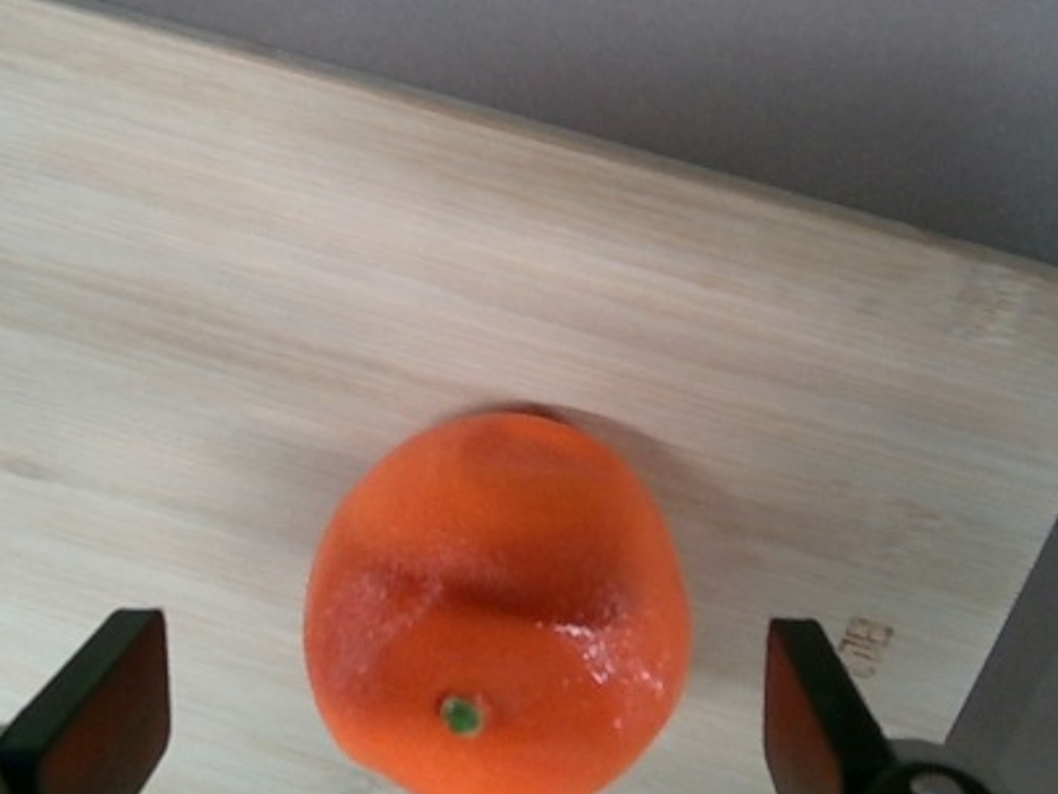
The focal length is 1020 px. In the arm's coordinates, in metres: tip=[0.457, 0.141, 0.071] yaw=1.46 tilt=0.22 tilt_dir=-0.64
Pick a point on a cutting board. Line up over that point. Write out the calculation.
Cutting board: at (341, 383)
Going straight down, the gripper lands at: (479, 631)
Error right in the picture ≈ -0.038 m
Error up in the picture ≈ 0.025 m
Picture right, in the arm's axes = (cos(yaw), sin(yaw)) = (cos(1.46), sin(1.46)) = (0.111, 0.994)
Picture up, in the arm's axes = (-sin(yaw), cos(yaw)) = (-0.994, 0.111)
Move = error right × picture right + error up × picture up = -0.038 × (0.111, 0.994) + 0.025 × (-0.994, 0.111) = (-0.029, -0.035) m
Target = tip + move = (0.457, 0.141) + (-0.029, -0.035) = (0.428, 0.106) m
Distance to move = √((-0.029)² + (-0.035)²) = 0.045 m
Lined up before the move (within 0.02 m)? 0.045 ≥ 0.02, so no
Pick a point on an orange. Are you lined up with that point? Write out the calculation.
Orange: at (498, 611)
Going straight down, the gripper lands at: (479, 631)
Error right in the picture ≈ 0.003 m
Error up in the picture ≈ 0.003 m
Picture right, in the arm's axes = (cos(yaw), sin(yaw)) = (cos(1.46), sin(1.46)) = (0.111, 0.994)
Picture up, in the arm's axes = (-sin(yaw), cos(yaw)) = (-0.994, 0.111)
Move = error right × picture right + error up × picture up = 0.003 × (0.111, 0.994) + 0.003 × (-0.994, 0.111) = (-0.003, 0.003) m
Target = tip + move = (0.457, 0.141) + (-0.003, 0.003) = (0.454, 0.144) m
Distance to move = √((-0.003)² + 0.003²) = 0.004 m
Lined up (within 0.02 m)? 0.004 < 0.02, so yes
